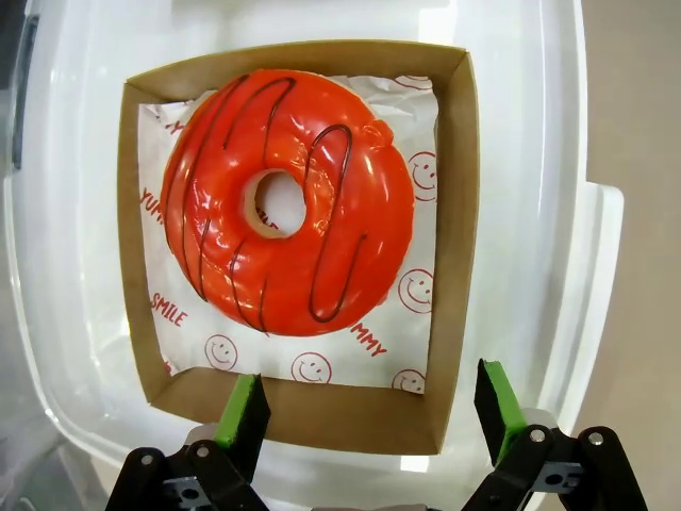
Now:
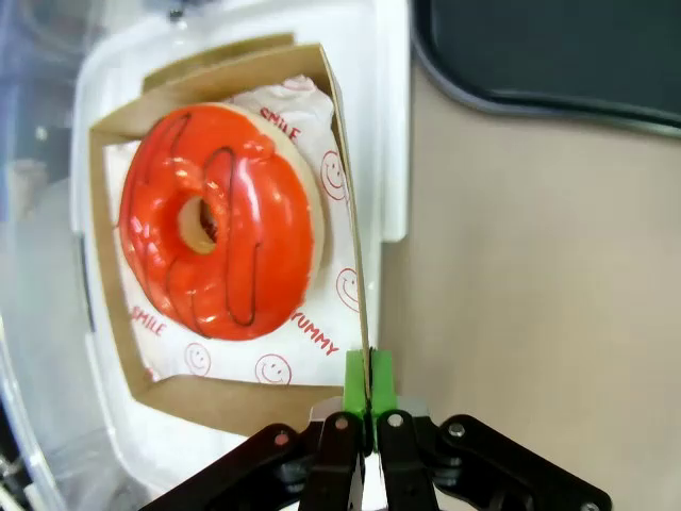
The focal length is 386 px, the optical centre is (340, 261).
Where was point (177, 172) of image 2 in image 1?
moved
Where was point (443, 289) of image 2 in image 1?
[635, 47]
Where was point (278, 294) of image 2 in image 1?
moved
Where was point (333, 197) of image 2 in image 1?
moved
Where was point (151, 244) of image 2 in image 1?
moved
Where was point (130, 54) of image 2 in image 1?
out of view
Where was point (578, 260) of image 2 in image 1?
out of view
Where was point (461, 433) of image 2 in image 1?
on the gripper
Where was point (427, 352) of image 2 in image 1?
[626, 138]
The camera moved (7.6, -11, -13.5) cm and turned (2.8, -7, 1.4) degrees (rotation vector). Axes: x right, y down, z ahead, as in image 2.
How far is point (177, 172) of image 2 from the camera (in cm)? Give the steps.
In image 1: it moved, so can't triangulate
Depth by eye ≈ 12.6 cm
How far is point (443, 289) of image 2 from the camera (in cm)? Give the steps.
In image 1: (635, 47)
Lens distortion: too large to triangulate
Depth by eye ≈ 23.7 cm
